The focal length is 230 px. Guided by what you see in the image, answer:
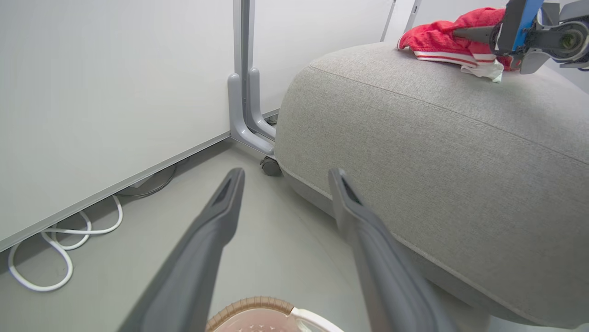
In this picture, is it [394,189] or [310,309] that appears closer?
[394,189]

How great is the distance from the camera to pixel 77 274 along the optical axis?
0.376 m

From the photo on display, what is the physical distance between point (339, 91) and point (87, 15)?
1.273 feet

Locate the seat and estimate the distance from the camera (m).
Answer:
[437,152], 0.287 m

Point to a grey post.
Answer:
[239,91]

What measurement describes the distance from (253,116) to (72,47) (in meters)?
0.448

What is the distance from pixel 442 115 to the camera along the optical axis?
284mm

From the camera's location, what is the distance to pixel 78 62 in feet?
1.049

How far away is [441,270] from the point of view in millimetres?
350

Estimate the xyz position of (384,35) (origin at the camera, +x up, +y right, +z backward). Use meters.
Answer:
(0.746, 0.533, -1.320)

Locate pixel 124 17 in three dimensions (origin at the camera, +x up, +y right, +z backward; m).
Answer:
(0.227, -0.272, -0.341)

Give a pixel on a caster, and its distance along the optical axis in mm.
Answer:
(270, 166), 639 mm

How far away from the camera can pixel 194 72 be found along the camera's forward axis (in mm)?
485

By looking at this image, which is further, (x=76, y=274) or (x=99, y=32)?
(x=76, y=274)

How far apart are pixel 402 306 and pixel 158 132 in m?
0.541

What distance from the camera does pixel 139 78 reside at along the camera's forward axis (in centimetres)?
40.1

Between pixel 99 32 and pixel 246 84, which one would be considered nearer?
pixel 99 32

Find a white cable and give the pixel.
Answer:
[62,249]

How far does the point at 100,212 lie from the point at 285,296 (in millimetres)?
439

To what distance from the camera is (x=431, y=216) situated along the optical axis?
1.042 feet

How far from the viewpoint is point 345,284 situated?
42.5cm
